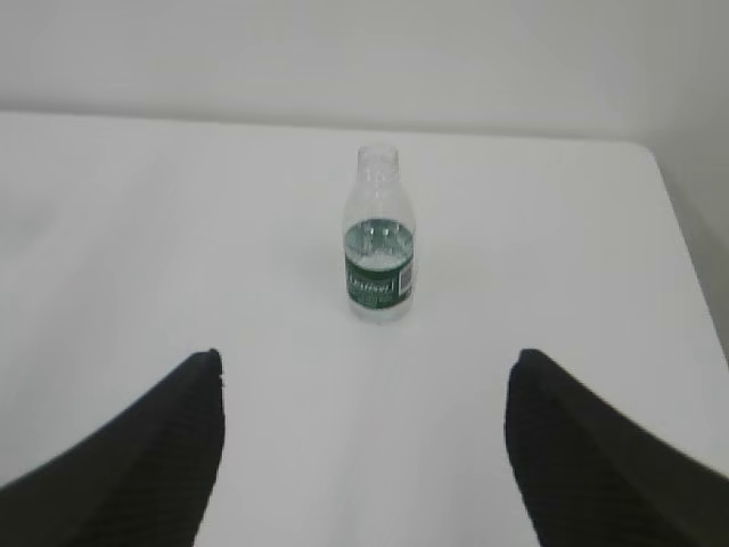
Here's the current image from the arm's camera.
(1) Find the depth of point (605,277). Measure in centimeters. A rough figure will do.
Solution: The z-distance from the camera to point (605,277) is 53 cm.
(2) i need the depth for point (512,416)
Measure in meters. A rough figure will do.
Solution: From where the picture was taken, point (512,416) is about 0.11 m away.
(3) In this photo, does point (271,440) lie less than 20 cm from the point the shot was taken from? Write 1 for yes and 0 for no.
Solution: 0
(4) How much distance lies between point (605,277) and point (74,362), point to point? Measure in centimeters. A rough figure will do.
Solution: From point (605,277) to point (74,362) it is 48 cm.
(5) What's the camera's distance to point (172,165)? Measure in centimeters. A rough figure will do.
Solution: Point (172,165) appears at a camera distance of 66 cm.
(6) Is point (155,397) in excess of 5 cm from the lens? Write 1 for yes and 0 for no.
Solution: 1
